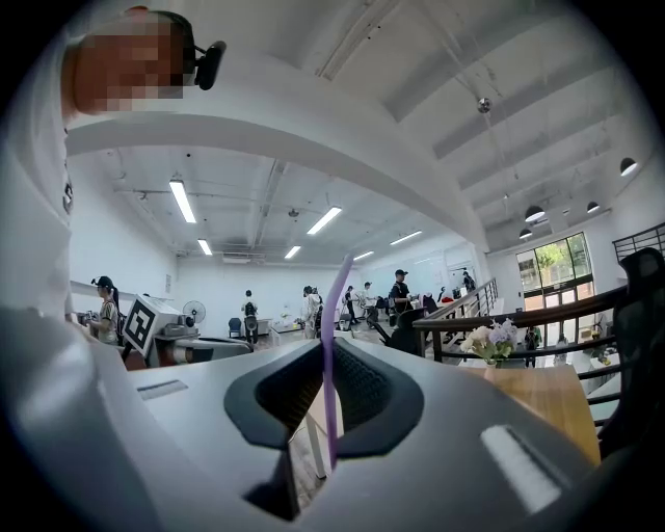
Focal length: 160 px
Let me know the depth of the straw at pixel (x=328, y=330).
10.0 centimeters, roughly.
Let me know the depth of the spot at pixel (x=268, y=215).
385.5 centimeters, roughly.
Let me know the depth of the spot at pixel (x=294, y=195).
340.9 centimeters, roughly.
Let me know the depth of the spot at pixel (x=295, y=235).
544.3 centimeters, roughly.
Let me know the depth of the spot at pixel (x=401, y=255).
580.6 centimeters, roughly.
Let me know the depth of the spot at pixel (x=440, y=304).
330.9 centimeters, roughly.
